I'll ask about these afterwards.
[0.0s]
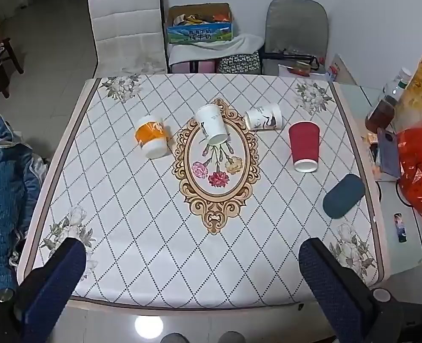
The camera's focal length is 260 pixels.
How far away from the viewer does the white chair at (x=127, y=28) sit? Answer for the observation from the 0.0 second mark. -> Approx. 123.5 cm
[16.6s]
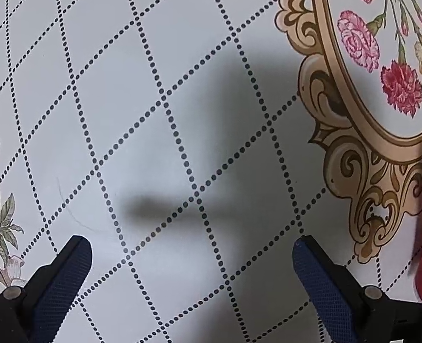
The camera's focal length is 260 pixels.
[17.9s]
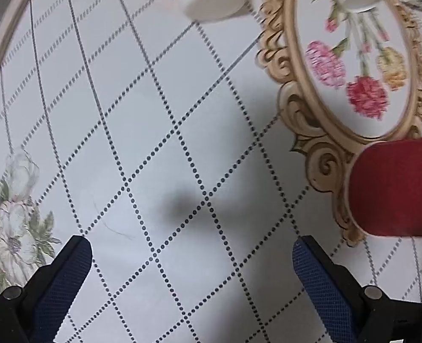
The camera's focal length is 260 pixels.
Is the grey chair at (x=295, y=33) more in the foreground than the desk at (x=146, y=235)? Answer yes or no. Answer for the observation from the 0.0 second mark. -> No
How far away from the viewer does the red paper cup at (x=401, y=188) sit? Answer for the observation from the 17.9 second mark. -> Approx. 13.6 cm
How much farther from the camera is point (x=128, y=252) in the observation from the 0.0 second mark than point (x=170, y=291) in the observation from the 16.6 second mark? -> 32.7 cm
